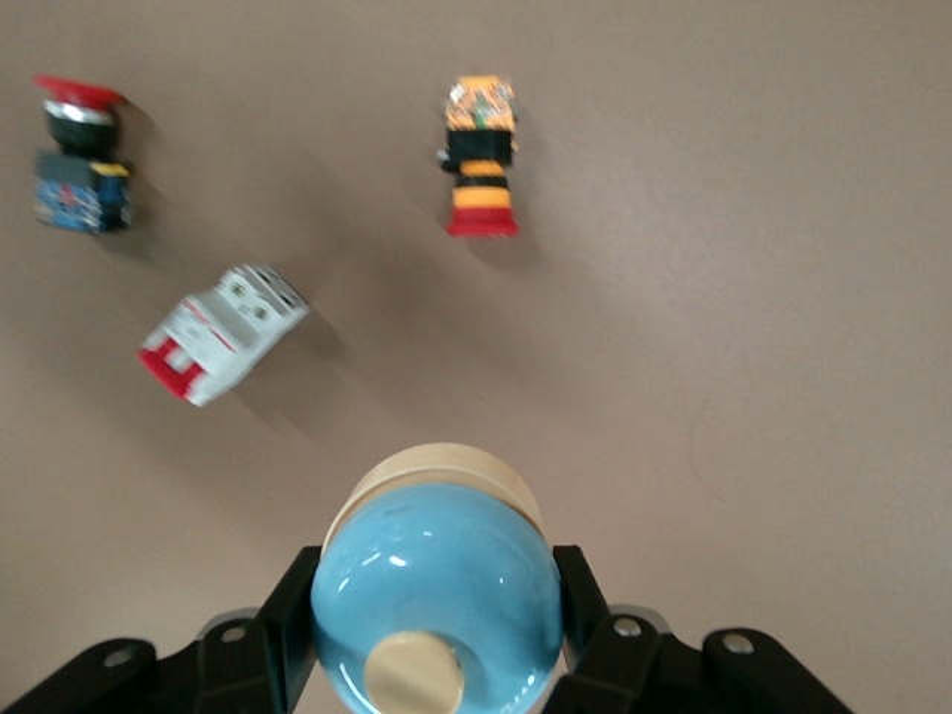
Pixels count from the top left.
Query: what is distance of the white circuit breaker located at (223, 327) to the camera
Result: It's about 28.7 centimeters away.
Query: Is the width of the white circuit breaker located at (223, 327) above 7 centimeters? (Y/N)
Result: N
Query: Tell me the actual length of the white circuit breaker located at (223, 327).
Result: I'd put the white circuit breaker located at (223, 327) at 8.6 centimeters.
